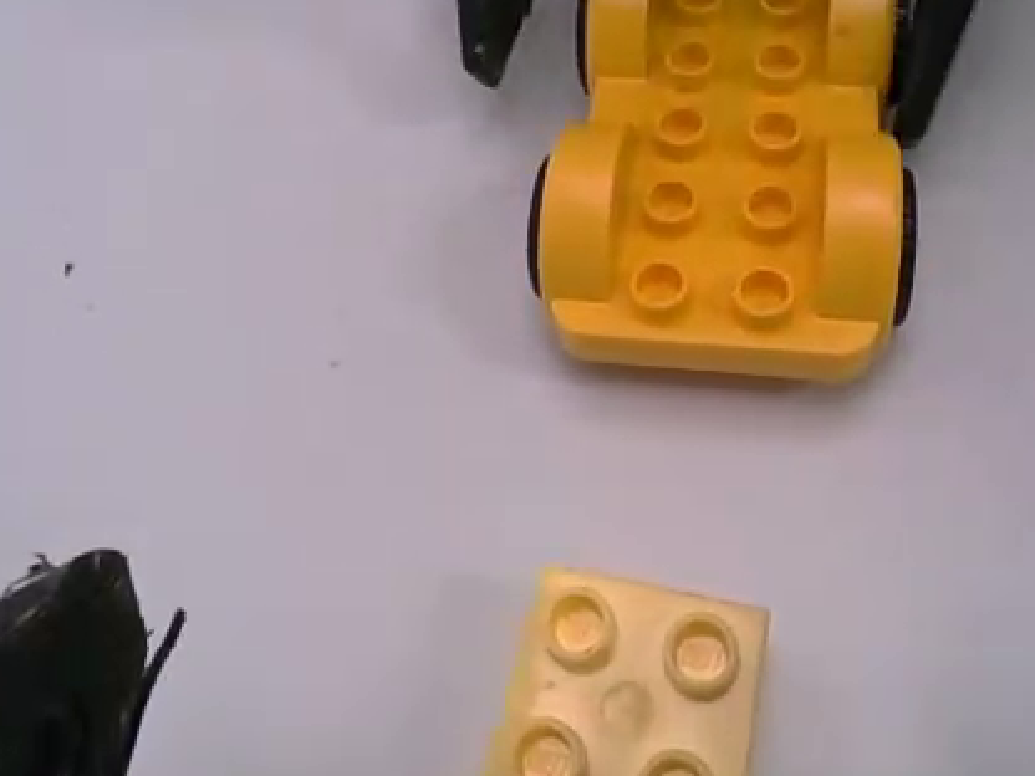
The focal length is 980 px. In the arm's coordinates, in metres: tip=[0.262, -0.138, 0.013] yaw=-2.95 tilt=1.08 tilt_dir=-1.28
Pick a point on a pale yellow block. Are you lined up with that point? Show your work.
Pale yellow block: pixel (623, 710)
Spot straight below the gripper: (658, 685)
Error right in the image ≈ -0.005 m
Error up in the image ≈ -0.003 m
Image right, in the arm's axes = (cos(yaw), sin(yaw)) = (cos(-2.95), sin(-2.95)) = (-0.982, -0.190)
Image up, in the arm's axes = (-sin(yaw), cos(yaw)) = (0.190, -0.982)
Move = error right × image right + error up × image up = -0.005 × (-0.982, -0.190) + (-0.003) × (0.190, -0.982) = (0.004, 0.004) m
Target = tip + move = (0.262, -0.138) + (0.004, 0.004) = (0.266, -0.134) m
Length of the move = √(0.004² + 0.004²) = 0.006 m
Lined up (within 0.02 m)? 0.006 < 0.02, so yes
